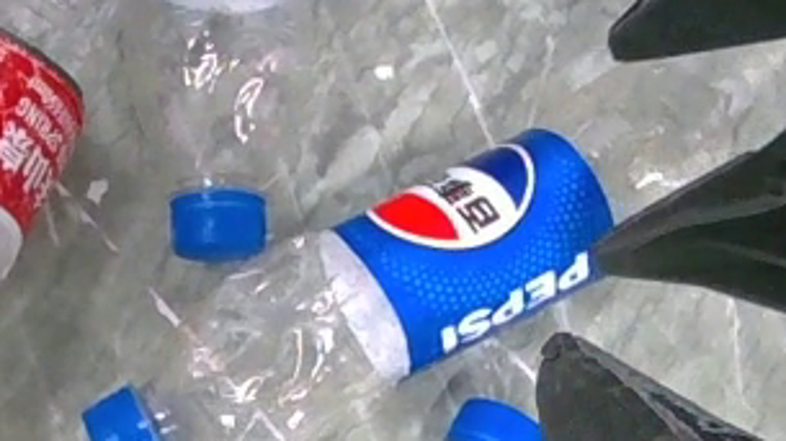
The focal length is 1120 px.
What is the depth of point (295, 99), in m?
0.378
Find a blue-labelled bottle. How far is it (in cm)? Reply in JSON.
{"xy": [369, 297], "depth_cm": 32.6}
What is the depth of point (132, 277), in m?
0.372
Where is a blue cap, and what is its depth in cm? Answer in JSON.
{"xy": [119, 421], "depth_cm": 32.1}
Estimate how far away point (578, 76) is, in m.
0.415
